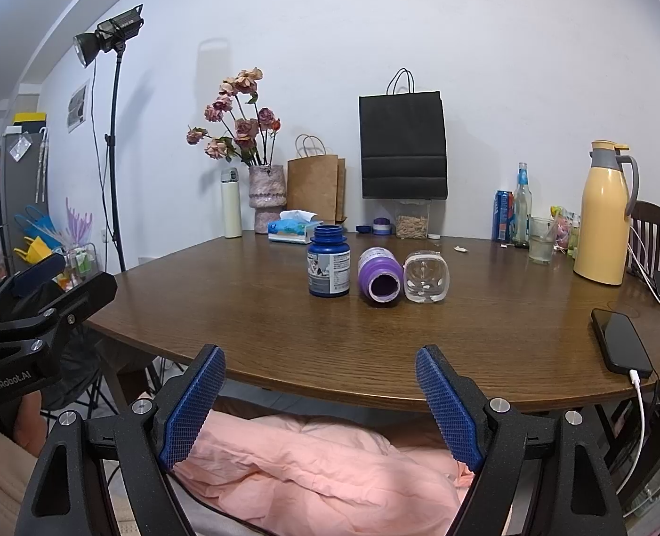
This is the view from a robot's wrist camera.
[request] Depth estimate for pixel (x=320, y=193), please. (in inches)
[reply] 35.6
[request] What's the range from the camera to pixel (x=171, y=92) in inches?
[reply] 40.6
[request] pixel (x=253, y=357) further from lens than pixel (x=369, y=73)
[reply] No
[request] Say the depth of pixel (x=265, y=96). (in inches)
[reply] 36.8
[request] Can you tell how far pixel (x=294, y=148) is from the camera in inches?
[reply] 38.0
